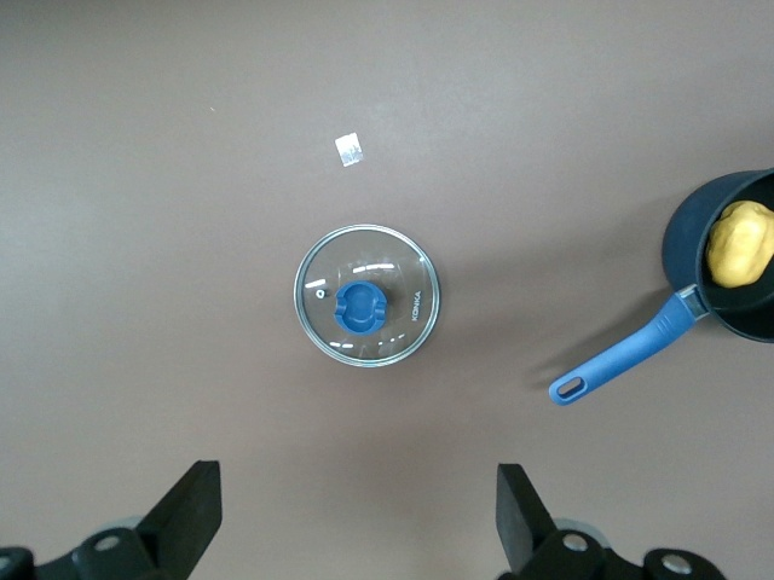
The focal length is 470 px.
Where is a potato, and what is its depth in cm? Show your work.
Pixel: (740, 245)
Endpoints: (739, 201), (739, 286)
Size in the image = 286 - 201 = 85 px
True size ≈ 8.5 cm
Distance = focal length × true size / size in the image = 470 × 8.5 / 85 = 47.0 cm
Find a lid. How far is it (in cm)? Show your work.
Pixel: (367, 311)
Endpoints: (316, 244), (418, 346)
Size in the image = √((418 - 316)² + (346 - 244)²) = 144 px
True size ≈ 16.9 cm
Distance = focal length × true size / size in the image = 470 × 16.9 / 144 = 55.2 cm
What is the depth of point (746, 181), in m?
0.419
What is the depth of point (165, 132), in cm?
52.9
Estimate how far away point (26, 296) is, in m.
0.587
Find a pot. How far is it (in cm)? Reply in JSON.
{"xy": [689, 242], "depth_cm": 45.4}
